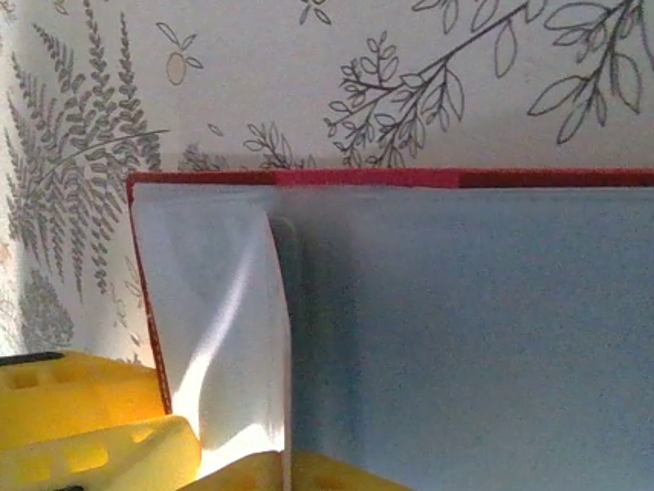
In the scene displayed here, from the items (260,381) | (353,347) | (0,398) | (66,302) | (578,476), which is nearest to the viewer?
(578,476)

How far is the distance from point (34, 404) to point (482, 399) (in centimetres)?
12.6

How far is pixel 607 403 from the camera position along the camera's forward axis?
0.259 feet

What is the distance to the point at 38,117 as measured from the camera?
0.22m

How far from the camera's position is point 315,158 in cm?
11.7

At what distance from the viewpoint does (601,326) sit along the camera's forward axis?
0.08m

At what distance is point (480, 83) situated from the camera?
0.295 feet

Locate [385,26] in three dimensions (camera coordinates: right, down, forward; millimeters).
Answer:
(10, -36, 100)

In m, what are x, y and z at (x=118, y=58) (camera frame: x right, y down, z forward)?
(-0.059, -0.053, 0.166)

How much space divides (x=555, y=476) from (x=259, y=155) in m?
0.08

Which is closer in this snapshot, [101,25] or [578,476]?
[578,476]

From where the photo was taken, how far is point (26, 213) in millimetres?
249

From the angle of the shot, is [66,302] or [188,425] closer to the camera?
[188,425]

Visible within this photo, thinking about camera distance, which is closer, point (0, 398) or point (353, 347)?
point (353, 347)

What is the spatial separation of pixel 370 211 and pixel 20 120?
19.3cm

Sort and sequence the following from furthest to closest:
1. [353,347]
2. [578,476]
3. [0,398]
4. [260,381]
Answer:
[0,398], [260,381], [353,347], [578,476]

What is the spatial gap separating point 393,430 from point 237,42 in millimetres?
85

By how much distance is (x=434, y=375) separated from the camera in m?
0.10

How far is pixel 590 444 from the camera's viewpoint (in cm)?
8.1

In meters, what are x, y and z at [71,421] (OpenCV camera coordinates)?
(-0.074, 0.051, 0.165)

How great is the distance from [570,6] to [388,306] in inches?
2.02

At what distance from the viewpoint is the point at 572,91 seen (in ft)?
0.27

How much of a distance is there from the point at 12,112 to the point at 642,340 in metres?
0.24
